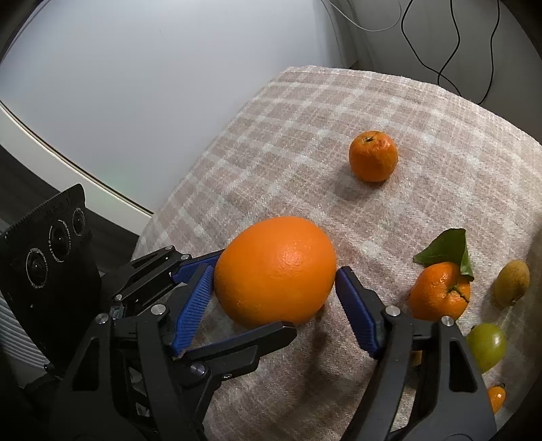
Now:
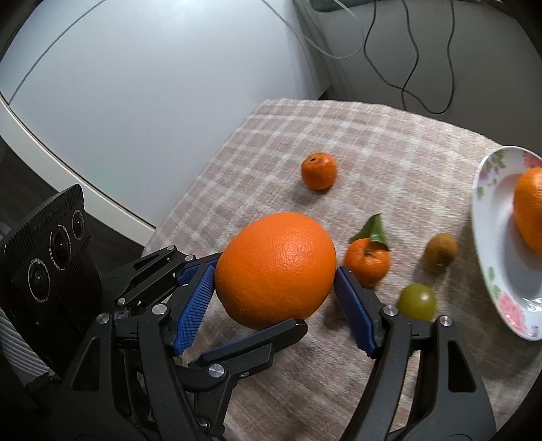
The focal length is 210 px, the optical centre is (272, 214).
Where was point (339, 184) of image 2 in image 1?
[397, 177]
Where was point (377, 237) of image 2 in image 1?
[466, 269]
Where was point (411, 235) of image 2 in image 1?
[482, 256]
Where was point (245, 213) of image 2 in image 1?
[268, 206]
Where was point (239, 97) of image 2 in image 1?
[257, 62]
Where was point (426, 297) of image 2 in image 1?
[498, 341]
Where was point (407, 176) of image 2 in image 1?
[476, 178]
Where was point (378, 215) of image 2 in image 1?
[463, 234]
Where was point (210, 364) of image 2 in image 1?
on the gripper
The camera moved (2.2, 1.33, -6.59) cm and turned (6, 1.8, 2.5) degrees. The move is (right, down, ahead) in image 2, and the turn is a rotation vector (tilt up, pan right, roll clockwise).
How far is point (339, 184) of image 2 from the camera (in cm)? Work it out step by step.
In image 1: (397, 177)
Lens distortion: too large to triangulate
Depth by eye ≈ 21.2 cm
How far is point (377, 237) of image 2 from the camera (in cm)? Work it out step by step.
In image 1: (466, 269)
Lens distortion: too large to triangulate
Depth by eye ≈ 13.4 cm
